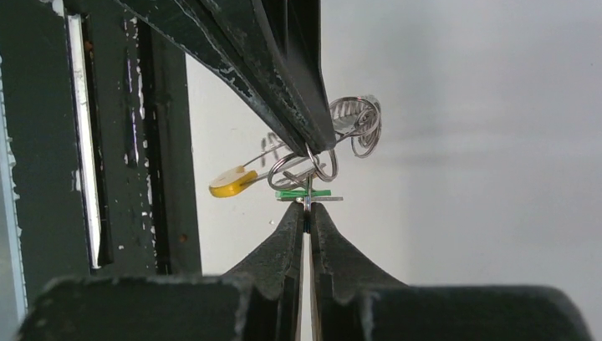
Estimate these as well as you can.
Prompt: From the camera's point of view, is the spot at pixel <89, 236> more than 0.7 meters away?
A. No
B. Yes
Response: A

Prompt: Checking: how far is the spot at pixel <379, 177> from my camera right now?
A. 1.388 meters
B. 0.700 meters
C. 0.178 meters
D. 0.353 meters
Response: D

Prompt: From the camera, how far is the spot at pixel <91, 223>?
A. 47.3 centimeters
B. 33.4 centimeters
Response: B

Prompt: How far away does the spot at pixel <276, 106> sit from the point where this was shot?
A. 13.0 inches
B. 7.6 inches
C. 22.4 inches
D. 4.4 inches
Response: D

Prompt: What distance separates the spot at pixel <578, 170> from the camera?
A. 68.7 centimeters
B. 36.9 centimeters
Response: B

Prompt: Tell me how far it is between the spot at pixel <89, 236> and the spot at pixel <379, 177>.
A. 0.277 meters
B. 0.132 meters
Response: A

